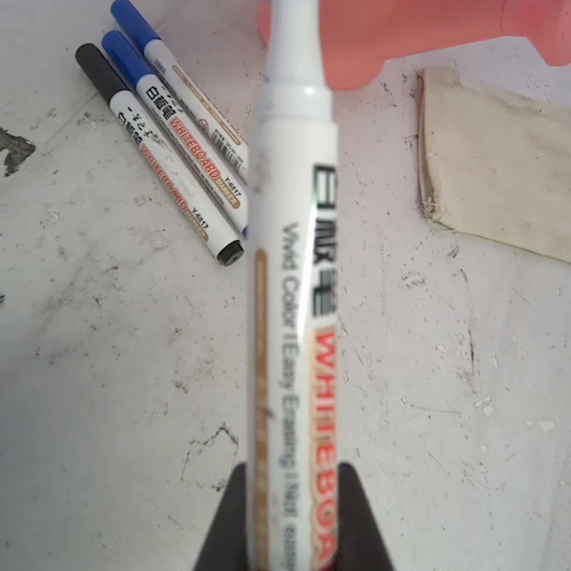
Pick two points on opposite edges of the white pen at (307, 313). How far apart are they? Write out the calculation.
Actual size ~ 1.2 cm
Edge pixels: (253, 313), (337, 313)
Apparent size = 337 - 253 = 84 px
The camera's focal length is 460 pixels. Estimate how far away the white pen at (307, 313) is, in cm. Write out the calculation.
Depth = focal length * actual size / apparent size = 460 * 1.2 / 84 = 6.6 cm
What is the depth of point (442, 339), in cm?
24.6
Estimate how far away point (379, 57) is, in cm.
29.4
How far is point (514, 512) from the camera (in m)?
0.22
